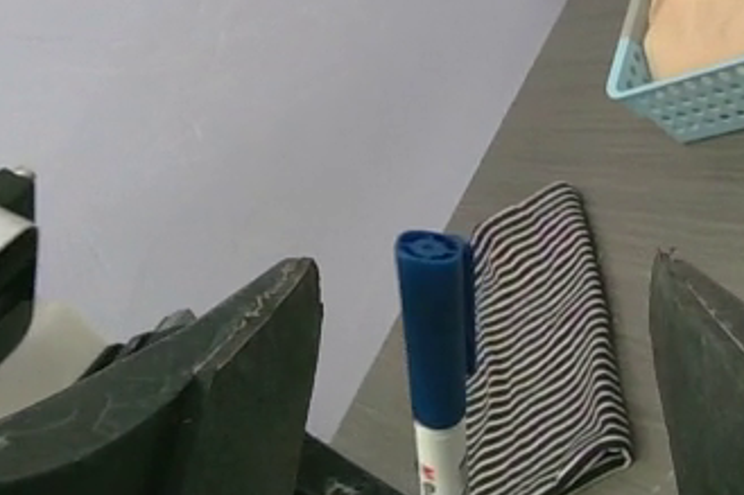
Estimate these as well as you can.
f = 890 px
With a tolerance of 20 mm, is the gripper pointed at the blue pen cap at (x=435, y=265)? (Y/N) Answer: Y
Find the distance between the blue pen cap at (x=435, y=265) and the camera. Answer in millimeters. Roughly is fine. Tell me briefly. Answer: The blue pen cap at (x=435, y=265) sits 152 mm from the camera.
